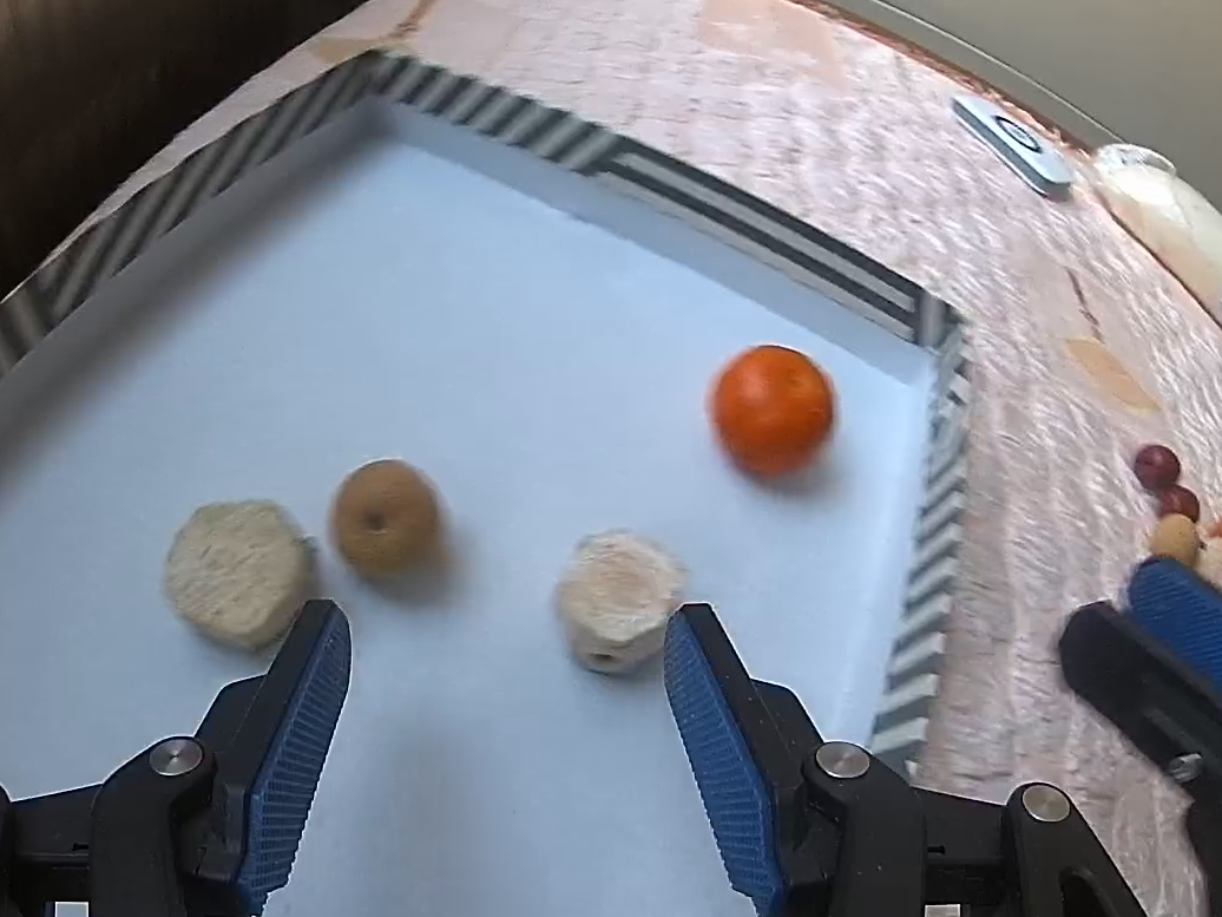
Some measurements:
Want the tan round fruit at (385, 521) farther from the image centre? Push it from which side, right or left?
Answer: right
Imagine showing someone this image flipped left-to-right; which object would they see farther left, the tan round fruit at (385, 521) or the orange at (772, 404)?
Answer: the orange
